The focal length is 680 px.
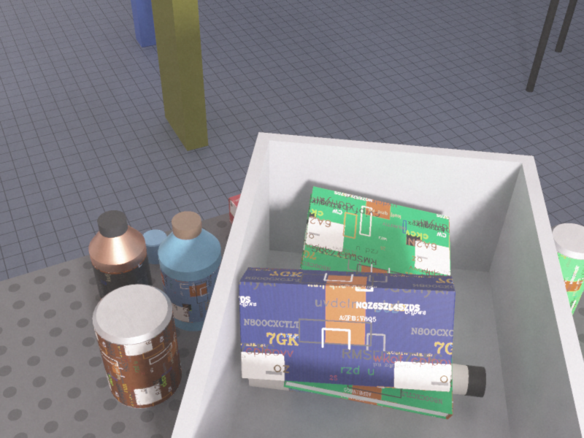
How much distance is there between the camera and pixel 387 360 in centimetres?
59.2

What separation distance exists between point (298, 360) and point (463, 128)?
1.896 m

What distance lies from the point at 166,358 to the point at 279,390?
4.98 inches

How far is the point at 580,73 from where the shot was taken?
8.724ft

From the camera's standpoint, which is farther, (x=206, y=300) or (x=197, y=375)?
(x=206, y=300)

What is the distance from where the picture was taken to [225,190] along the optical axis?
2.070 metres

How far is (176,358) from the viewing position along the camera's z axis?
675 mm

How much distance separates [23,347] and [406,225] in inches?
17.19

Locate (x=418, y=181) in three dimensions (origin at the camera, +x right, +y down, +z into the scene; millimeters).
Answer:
(141, -42, 758)

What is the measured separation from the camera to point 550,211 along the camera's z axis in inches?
79.74

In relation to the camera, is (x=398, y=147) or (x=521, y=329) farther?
(x=398, y=147)

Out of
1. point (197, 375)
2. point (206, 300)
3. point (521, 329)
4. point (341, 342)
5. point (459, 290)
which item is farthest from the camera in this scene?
point (459, 290)

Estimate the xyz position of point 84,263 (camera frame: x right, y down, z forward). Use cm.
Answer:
(-25.5, 5.5, 83.6)

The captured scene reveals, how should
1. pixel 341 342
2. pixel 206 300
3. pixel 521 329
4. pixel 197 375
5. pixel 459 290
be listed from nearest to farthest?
1. pixel 197 375
2. pixel 341 342
3. pixel 521 329
4. pixel 206 300
5. pixel 459 290

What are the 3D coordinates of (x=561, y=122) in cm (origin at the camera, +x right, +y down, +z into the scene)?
(94.6, -34.0, 239.2)

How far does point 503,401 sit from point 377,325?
205 millimetres

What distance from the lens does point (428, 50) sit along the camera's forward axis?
2780mm

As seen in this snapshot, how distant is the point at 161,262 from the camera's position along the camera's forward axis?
0.709 m

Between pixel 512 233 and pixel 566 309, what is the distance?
6.93 inches

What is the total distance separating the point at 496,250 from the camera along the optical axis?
804 millimetres

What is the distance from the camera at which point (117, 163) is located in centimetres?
216.1

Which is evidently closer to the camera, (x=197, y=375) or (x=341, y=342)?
(x=197, y=375)

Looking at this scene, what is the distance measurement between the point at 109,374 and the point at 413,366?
291 mm
